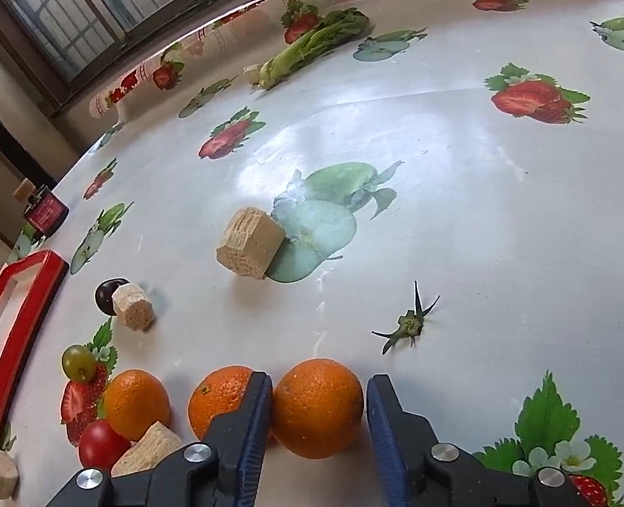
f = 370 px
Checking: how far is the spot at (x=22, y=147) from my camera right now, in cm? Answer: 143.8 cm.
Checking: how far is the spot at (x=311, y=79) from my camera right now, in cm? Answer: 34.7 cm.
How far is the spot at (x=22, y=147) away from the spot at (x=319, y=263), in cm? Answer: 207.5 cm.
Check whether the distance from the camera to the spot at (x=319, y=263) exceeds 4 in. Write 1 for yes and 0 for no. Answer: 1
